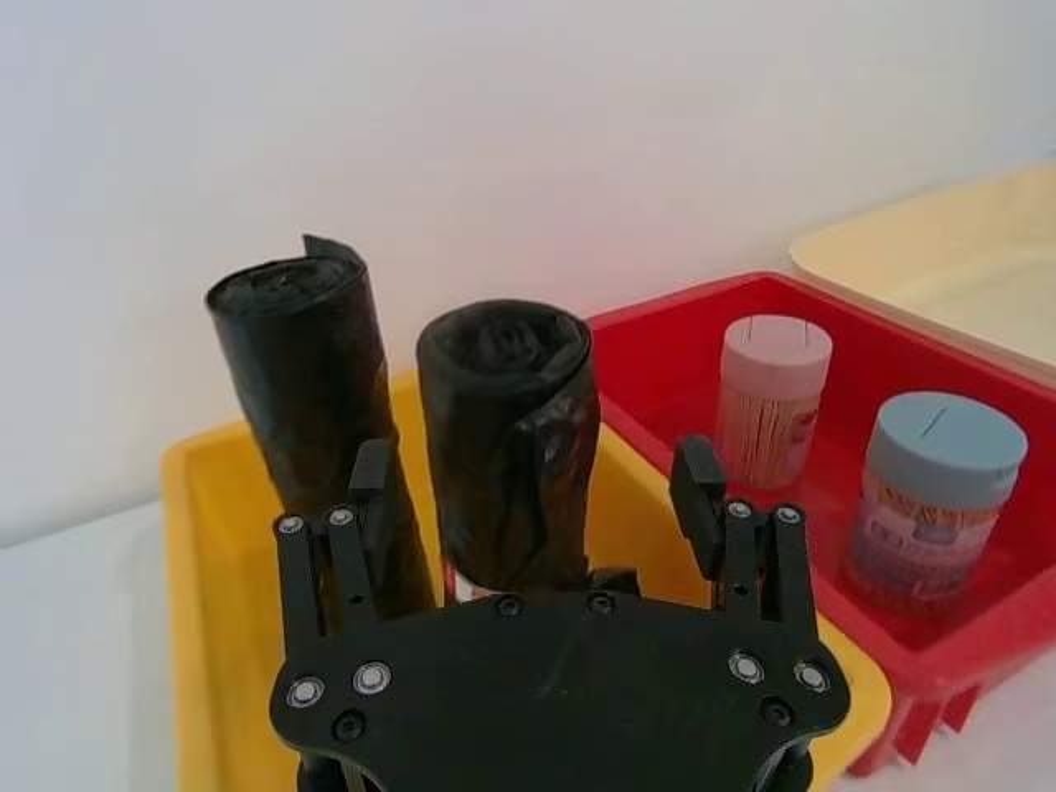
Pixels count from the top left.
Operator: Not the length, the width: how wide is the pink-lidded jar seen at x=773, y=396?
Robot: 0.045 m
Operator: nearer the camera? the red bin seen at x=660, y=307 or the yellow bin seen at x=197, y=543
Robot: the yellow bin
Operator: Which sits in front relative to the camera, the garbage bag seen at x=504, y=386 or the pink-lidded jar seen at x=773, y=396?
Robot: the garbage bag
